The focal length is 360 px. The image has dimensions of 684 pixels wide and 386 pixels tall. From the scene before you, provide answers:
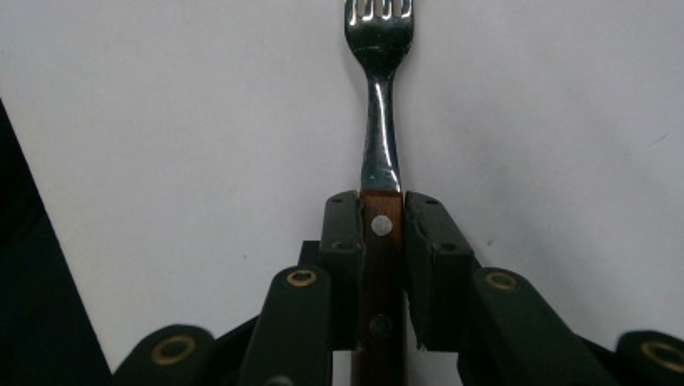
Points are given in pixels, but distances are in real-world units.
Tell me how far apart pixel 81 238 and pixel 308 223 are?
7.5 centimetres

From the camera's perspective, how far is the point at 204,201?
120 mm

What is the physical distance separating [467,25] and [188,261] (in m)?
0.126

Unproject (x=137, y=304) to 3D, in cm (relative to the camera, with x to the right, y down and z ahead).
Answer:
(-6.4, 3.5, 11.4)

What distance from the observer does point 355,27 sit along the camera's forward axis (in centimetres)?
12.6

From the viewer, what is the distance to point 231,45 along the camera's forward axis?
133 mm

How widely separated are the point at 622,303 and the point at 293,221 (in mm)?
105

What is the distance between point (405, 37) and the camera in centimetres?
12.3

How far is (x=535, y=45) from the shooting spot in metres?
0.128

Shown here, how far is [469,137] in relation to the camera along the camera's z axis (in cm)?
12.2

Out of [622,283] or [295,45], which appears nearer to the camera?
[622,283]

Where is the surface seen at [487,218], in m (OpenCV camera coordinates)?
(0.047, 0.008, 0.116)

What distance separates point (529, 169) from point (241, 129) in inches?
3.83

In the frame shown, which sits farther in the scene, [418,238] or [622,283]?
[622,283]

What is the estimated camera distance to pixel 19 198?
0.212 m

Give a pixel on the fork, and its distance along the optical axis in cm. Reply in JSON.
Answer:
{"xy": [378, 94], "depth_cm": 11.5}

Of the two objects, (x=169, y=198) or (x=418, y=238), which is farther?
(x=169, y=198)

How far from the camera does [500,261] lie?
0.371ft
